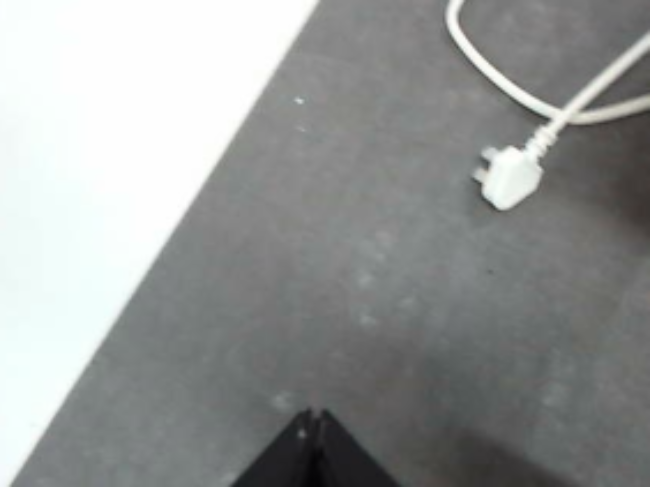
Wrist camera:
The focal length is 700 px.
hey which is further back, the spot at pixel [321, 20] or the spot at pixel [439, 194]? The spot at pixel [321, 20].
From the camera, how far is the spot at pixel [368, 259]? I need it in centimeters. Around 50.9 cm.
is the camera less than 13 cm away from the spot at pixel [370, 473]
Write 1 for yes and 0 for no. 1
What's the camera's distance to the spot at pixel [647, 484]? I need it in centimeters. Around 35.5 cm.
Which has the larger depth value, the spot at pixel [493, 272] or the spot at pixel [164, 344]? The spot at pixel [164, 344].
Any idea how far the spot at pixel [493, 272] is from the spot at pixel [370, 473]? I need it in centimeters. Around 36.6 cm.
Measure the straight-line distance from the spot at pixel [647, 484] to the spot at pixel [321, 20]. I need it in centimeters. Around 46.8 cm.
